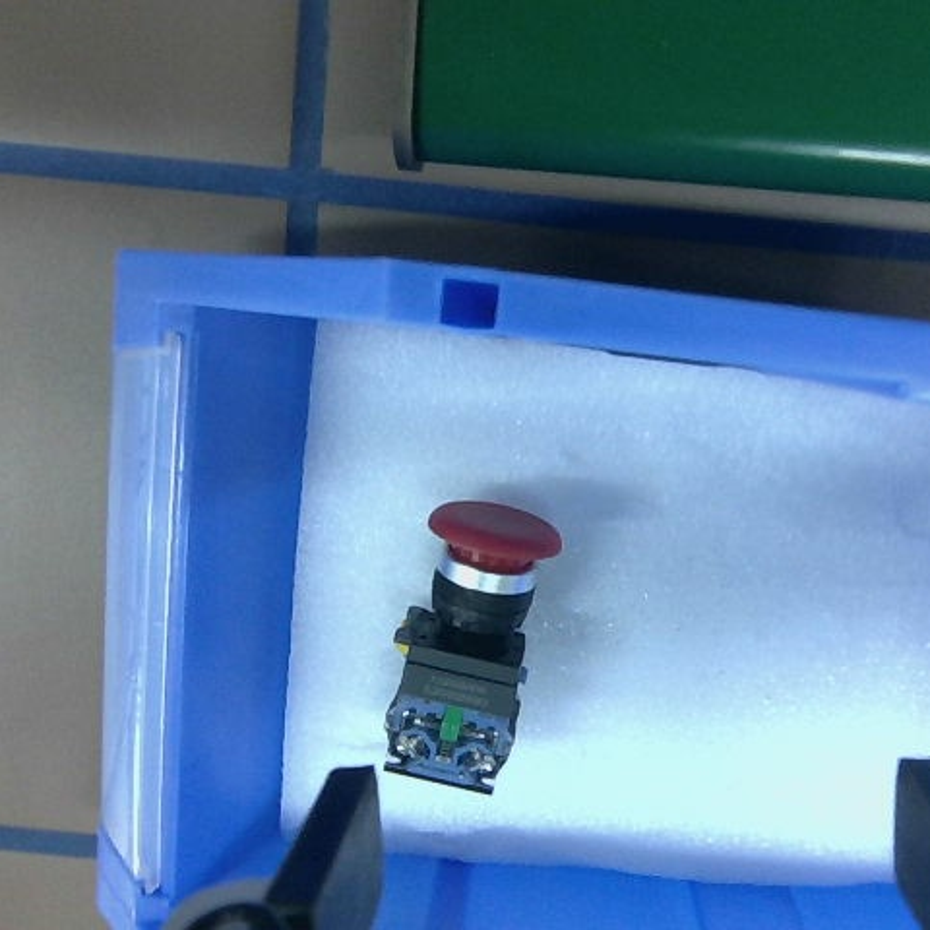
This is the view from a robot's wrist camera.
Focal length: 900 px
hmm, the red button... left of my hand or right?
It's left for the red button.
Looking down the gripper's axis, how far ahead of the tips is the red button?
About 9.0cm along the axis.
